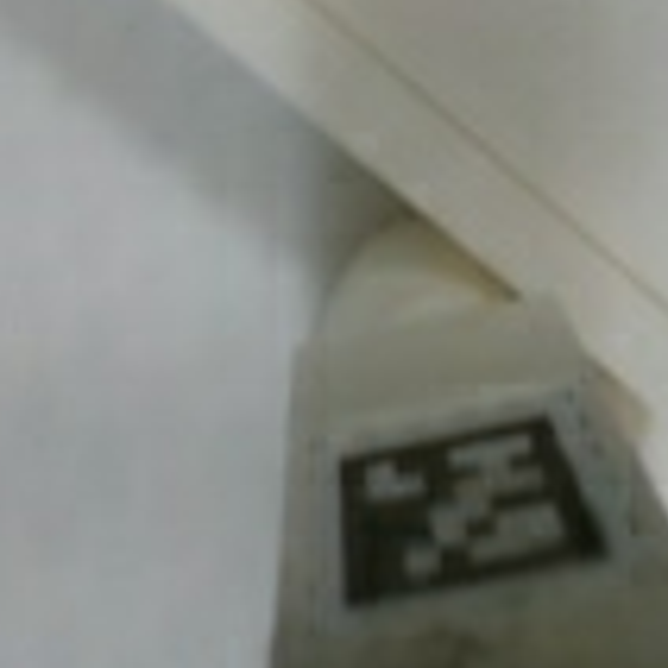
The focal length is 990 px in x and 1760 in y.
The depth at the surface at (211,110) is 13.5 centimeters.
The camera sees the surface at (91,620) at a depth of 14.5 centimeters.
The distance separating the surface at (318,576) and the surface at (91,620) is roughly 7.5 centimeters.
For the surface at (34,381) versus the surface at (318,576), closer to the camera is the surface at (318,576).
